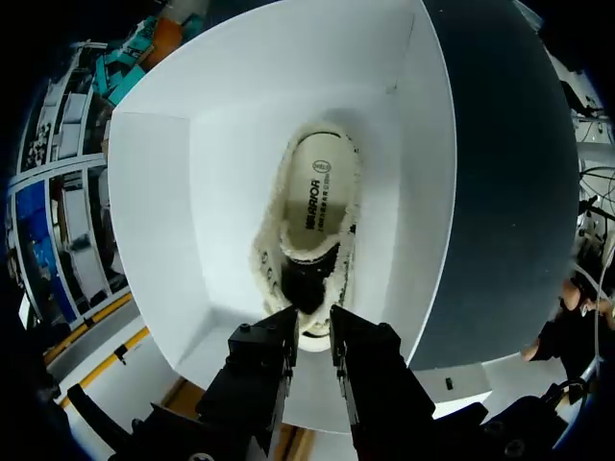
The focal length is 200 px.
The spot at pixel <143, 252> is how far from the spot at pixel <246, 195> (millimetres)? Use a full sentence.

Measured in 3D, the distance from the spot at pixel <246, 195> to the spot at pixel <143, 252> is 158 mm.

Report the depth value at the spot at pixel <231, 312>. In millimetres, please. Use a full sentence.

The spot at pixel <231, 312> is at a depth of 317 mm.

what depth is the spot at pixel <246, 195> at
In millimetres, please. Use a full sentence.

The estimated depth of the spot at pixel <246, 195> from the camera is 242 mm.

Tell me the distance between the spot at pixel <377, 163> and the spot at pixel <275, 138>. In millimetres, please. Use a full sentence.

The spot at pixel <377, 163> and the spot at pixel <275, 138> are 118 mm apart.

